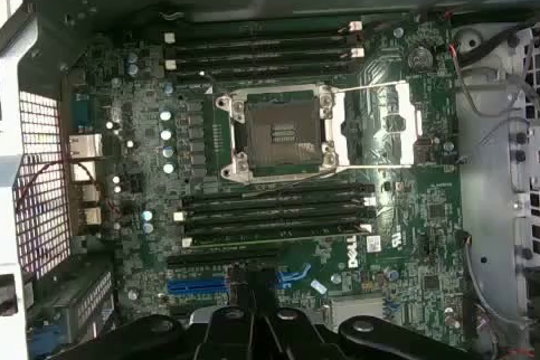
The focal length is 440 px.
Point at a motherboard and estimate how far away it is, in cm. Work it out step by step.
Location: (283, 149)
Opposite edges: (70, 190), (458, 179)
Span in the image = √((458 − 70)² + (190 − 179)²) = 388 px
Physical span ≈ 30.6 cm
Distance = focal length × physical span / span in the image = 440 × 30.6 / 388 = 34.7 cm
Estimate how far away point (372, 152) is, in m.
0.345
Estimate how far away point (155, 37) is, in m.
0.346
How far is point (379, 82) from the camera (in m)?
0.351
